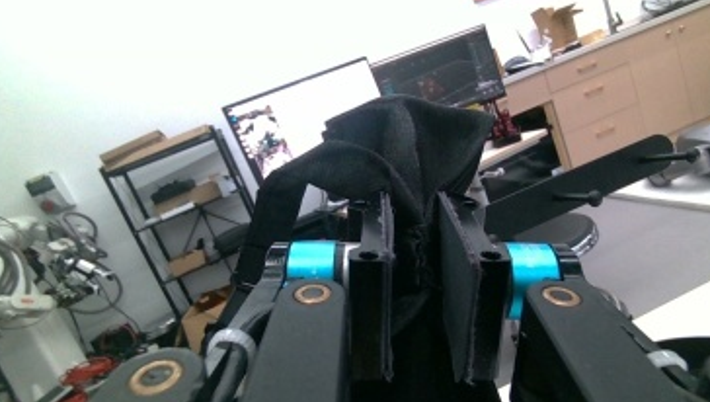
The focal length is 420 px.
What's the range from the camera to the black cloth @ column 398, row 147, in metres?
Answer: 0.10
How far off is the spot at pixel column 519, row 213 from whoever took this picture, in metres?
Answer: 0.26
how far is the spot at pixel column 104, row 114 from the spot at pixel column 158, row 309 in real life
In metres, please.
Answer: 1.33
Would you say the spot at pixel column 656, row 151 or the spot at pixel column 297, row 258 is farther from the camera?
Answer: spot at pixel column 656, row 151
